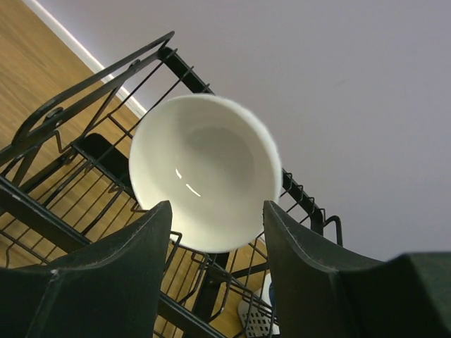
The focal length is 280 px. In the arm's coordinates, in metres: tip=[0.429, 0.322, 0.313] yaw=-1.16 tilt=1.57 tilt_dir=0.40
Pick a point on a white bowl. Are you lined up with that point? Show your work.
White bowl: pixel (204, 155)
Where the gripper would land, going straight down: (52, 308)
Offset right in the image ≈ 0.024 m
Offset up in the image ≈ 0.083 m
Image right, in the arm's axes = (cos(yaw), sin(yaw)) = (cos(-1.16), sin(-1.16)) = (0.399, -0.917)
Image up, in the arm's axes = (-sin(yaw), cos(yaw)) = (0.917, 0.399)
Move = offset right × image right + offset up × image up = 0.024 × (0.399, -0.917) + 0.083 × (0.917, 0.399) = (0.086, 0.011) m
New position = tip + move = (0.429, 0.322) + (0.086, 0.011) = (0.515, 0.333) m
Distance to move = √(0.086² + 0.011²) = 0.087 m
Lined up (within 0.02 m)? 0.087 ≥ 0.02, so no
